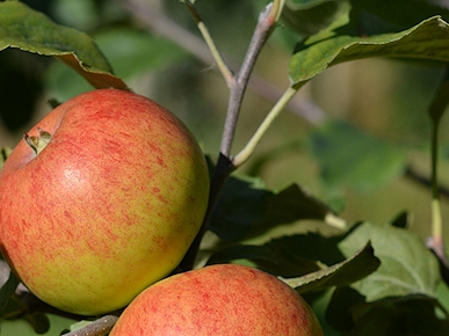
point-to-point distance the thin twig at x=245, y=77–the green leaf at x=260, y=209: 5 centimeters.
